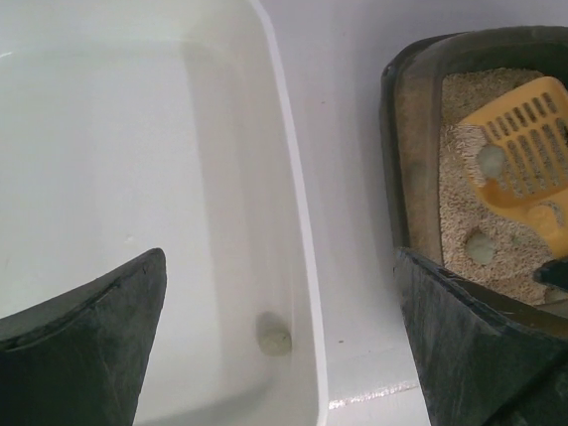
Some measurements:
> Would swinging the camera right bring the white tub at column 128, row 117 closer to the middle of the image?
no
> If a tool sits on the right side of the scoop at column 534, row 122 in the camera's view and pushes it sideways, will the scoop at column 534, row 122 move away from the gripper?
no
